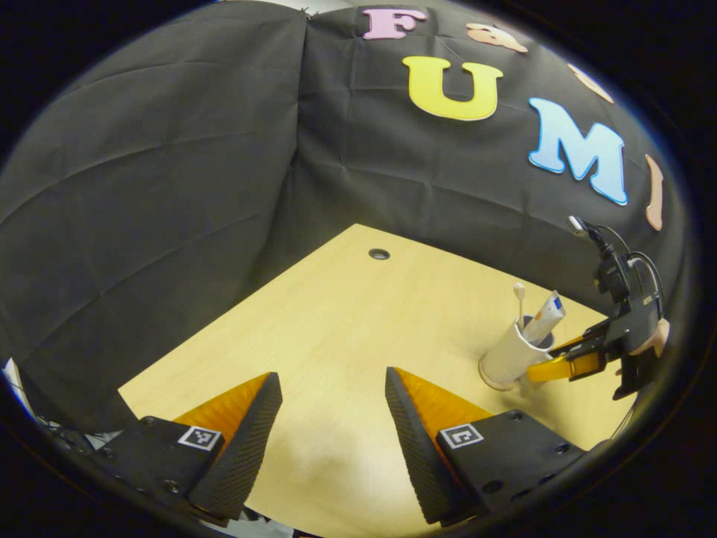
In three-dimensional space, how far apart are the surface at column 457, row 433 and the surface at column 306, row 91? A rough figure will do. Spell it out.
eighty-two centimetres
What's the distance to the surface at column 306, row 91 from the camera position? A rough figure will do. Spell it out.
fifty-one centimetres
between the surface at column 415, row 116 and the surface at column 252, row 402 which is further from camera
the surface at column 415, row 116
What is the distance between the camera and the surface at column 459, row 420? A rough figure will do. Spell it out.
seven centimetres
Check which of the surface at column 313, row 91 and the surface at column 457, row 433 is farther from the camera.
the surface at column 313, row 91
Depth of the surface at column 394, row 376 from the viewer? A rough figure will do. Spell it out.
thirteen centimetres
